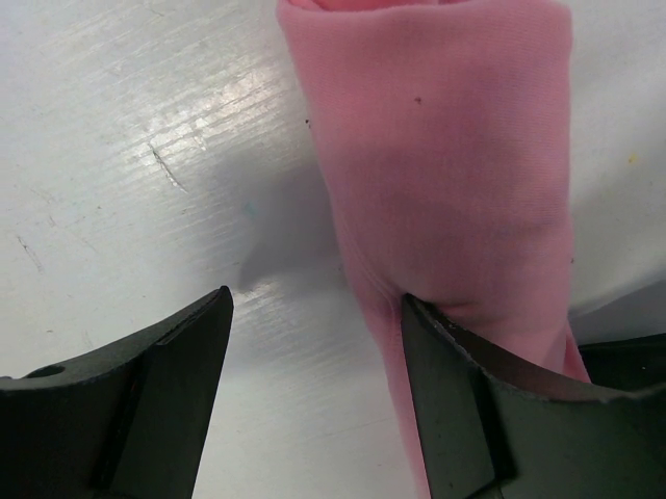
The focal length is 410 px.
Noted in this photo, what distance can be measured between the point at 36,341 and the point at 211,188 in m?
0.102

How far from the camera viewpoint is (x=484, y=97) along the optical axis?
0.439 ft

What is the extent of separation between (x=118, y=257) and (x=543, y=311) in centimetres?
16.8

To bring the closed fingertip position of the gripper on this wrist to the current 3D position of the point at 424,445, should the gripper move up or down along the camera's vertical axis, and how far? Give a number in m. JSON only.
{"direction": "down", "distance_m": 0.037}

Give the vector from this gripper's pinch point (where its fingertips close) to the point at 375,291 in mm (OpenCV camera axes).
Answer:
(23, -2, 10)

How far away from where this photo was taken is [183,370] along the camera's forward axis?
0.339ft

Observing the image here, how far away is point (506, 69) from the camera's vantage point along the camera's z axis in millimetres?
131

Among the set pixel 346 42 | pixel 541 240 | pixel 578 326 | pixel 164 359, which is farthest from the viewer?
pixel 578 326

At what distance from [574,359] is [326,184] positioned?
0.127 metres

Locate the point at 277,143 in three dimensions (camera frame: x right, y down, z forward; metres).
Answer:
(-0.019, -0.038, 0.142)

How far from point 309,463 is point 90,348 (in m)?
0.115

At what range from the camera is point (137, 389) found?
80 mm

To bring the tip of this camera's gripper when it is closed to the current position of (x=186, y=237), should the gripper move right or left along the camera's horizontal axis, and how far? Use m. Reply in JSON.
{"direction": "left", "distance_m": 0.049}

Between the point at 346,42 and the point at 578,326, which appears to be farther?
the point at 578,326

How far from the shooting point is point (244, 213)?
5.96 inches

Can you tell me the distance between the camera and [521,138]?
13.8 cm

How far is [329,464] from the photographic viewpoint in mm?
200

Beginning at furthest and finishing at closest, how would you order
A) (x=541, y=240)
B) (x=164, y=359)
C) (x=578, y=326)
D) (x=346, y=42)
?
(x=578, y=326), (x=541, y=240), (x=346, y=42), (x=164, y=359)

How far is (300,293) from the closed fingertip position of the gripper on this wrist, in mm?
17

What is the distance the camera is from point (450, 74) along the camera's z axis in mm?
132

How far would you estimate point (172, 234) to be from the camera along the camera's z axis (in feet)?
0.503

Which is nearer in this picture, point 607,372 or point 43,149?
point 43,149

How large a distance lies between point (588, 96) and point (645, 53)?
21 mm

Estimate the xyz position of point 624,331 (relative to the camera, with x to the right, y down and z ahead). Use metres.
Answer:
(0.129, 0.035, 0.177)

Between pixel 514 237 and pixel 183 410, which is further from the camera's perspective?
pixel 514 237

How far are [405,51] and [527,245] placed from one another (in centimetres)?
8.1

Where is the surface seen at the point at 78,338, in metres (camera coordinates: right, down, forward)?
(-0.106, 0.036, 0.168)
